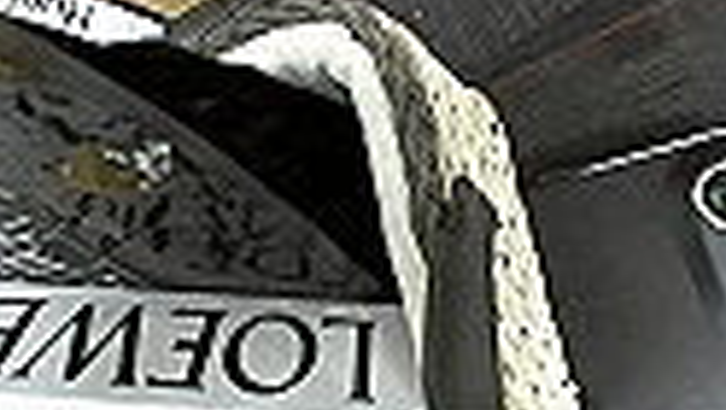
How much distance separates the camera from pixel (652,295)?
(A) 224 mm
(B) 418 mm
Answer: B
Camera distance of pixel (723,360)?
(A) 215 mm
(B) 697 mm
(C) 387 mm
(D) 1257 mm
Answer: C
How far is pixel (629,231) from me, looking through this camera?
(A) 433 mm
(B) 288 mm
Answer: A
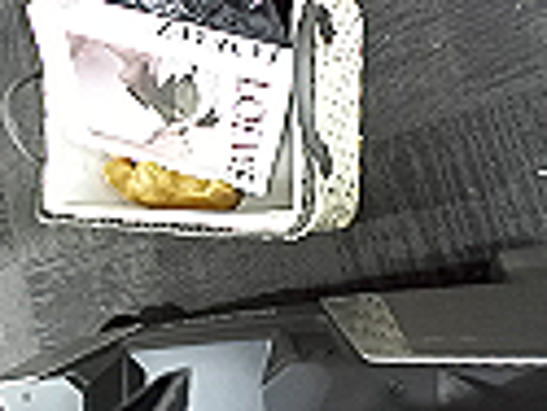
How much distance separates the camera from pixel (45,238)?
(A) 769 mm
(B) 465 mm
(C) 282 mm
Answer: A
Camera distance of pixel (107,172)?
(A) 263 mm
(B) 527 mm
(C) 1057 mm
Answer: B
How far is pixel (172,343) from me, looking through this camera?
(A) 1139 mm
(B) 1993 mm
(C) 650 mm
(D) 372 mm
Answer: D
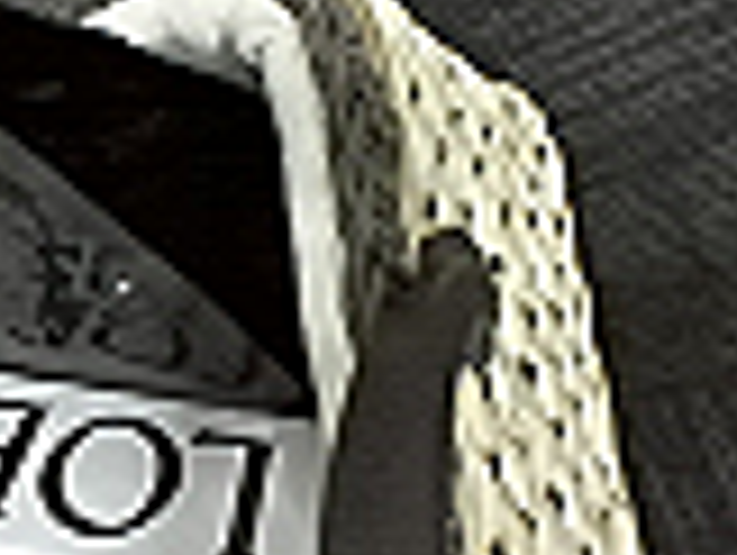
How much distance separates the camera from pixel (686,122)?
(A) 171 mm
(B) 313 mm
(C) 1052 mm
(D) 574 mm
Answer: B
Camera distance of pixel (696,68)?
(A) 677 mm
(B) 310 mm
Answer: B
How far is pixel (641,441) from me, looking through this camera?
(A) 329 mm
(B) 685 mm
Answer: A
